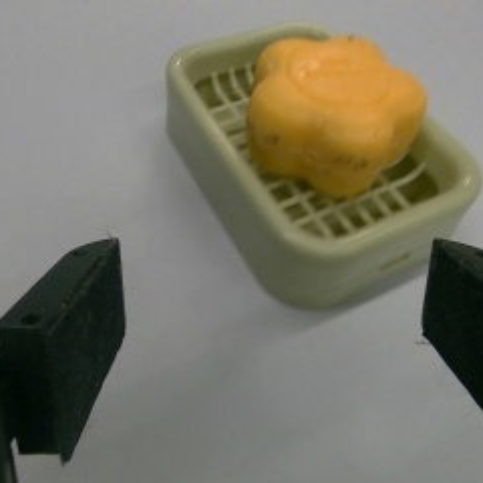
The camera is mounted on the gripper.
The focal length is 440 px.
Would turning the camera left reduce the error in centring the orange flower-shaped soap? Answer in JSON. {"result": "no"}
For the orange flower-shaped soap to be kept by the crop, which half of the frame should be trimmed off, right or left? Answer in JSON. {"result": "left"}
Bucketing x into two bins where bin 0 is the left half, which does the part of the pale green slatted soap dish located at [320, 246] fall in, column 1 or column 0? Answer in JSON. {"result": "column 1"}
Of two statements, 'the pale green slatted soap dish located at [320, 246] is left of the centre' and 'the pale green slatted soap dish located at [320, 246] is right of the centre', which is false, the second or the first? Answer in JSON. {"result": "the first"}
